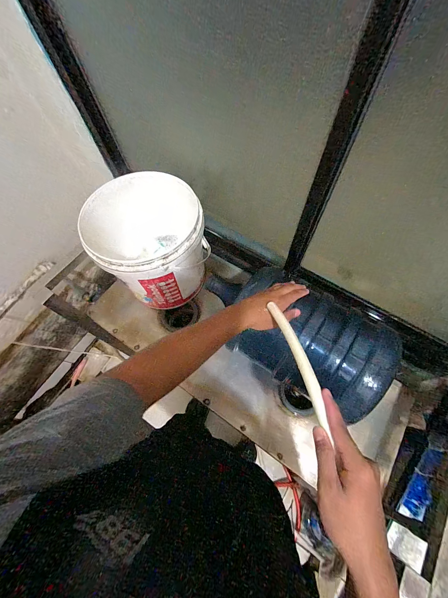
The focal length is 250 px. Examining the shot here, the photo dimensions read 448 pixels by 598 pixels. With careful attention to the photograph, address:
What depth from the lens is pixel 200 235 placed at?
2.095 ft

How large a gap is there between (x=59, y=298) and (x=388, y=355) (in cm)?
126.0

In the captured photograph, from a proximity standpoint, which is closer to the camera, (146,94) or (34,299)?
(146,94)

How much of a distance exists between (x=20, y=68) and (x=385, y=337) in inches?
49.59

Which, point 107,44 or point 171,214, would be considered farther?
point 171,214

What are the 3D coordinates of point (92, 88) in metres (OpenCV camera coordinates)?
(-0.355, -0.567, 0.661)

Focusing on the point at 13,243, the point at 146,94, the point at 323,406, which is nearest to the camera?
the point at 323,406

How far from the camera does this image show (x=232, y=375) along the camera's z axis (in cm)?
75.6

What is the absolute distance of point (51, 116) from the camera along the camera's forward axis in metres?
0.899

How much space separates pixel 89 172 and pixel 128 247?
561 mm

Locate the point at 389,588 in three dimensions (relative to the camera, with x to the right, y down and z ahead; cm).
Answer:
(16.8, 29.3, 25.9)

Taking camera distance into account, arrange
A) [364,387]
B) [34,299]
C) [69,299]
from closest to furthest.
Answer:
1. [364,387]
2. [34,299]
3. [69,299]

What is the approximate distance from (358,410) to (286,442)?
0.814 ft

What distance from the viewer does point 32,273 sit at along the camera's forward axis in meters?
1.026

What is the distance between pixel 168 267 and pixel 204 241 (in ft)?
0.732

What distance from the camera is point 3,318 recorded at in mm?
1000

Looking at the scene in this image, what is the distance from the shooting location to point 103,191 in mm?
675

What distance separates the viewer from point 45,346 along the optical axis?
3.976 ft

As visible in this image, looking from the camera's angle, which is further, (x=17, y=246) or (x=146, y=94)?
(x=17, y=246)

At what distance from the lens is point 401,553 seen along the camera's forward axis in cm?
65.8

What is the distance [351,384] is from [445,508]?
0.875 ft

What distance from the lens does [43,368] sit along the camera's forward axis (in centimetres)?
127.6

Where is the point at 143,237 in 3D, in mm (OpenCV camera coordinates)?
(-278, -213, 857)
